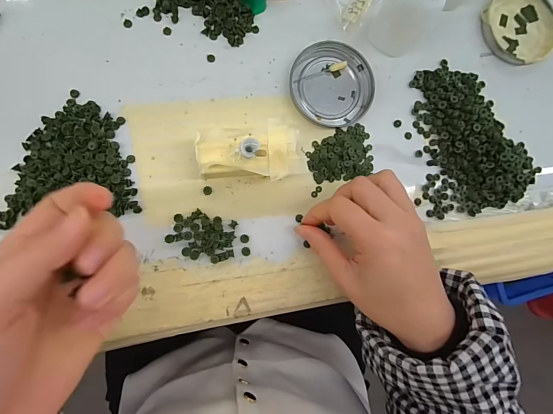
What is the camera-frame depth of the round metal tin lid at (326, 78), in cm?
28.4
